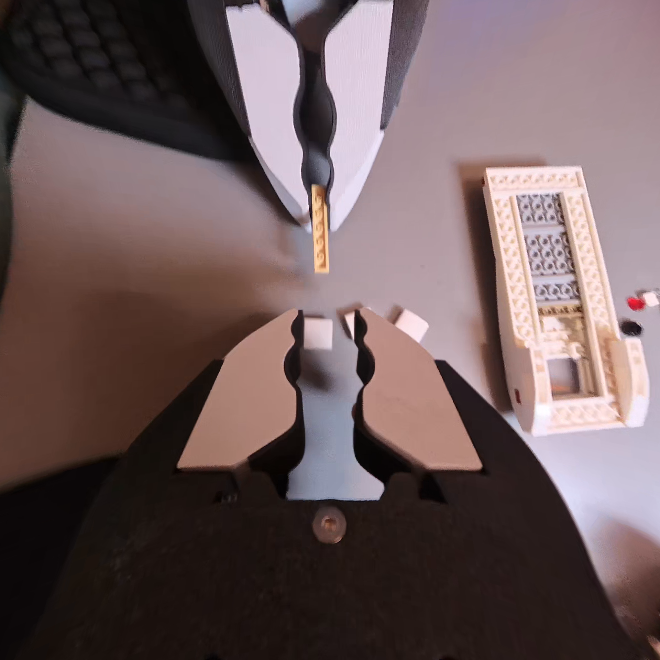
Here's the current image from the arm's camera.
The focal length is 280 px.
In three-dimensional space, how far apart are the small white brick at (x=318, y=333) and point (x=81, y=344)?
Answer: 13.2 centimetres
What's the depth of the small white brick at (x=318, y=333) in this frame?
Answer: 16.2 centimetres
How far from the camera would you say point (x=151, y=372) is?
Answer: 15.5 centimetres
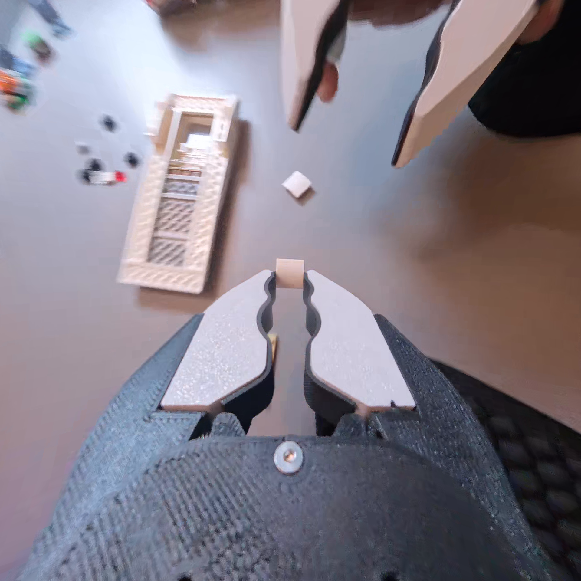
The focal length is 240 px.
In three-dimensional space, how far apart are the grey table at (x=408, y=251) and the small tan square tile at (x=290, y=273)?
Answer: 10.2 centimetres
What's the depth of point (x=128, y=534) in this frame?
Answer: 4.0 centimetres
How far from the camera would you say point (x=7, y=87) is?
Answer: 22.0 centimetres
